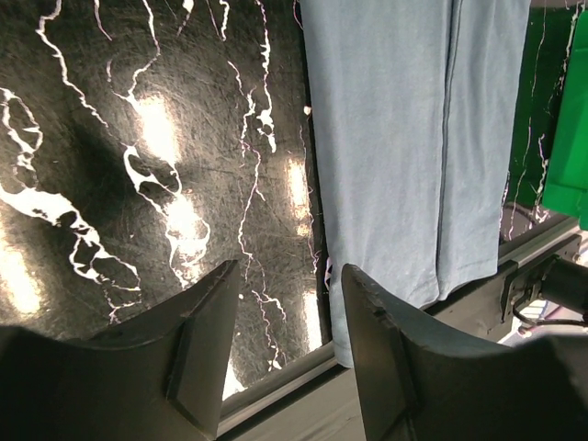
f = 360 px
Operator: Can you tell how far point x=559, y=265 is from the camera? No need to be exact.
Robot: 50 cm
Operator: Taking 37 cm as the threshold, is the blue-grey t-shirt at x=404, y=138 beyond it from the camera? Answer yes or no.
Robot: no
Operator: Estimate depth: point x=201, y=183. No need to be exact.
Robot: 21 cm
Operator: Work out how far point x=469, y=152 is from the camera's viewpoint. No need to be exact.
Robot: 33 cm
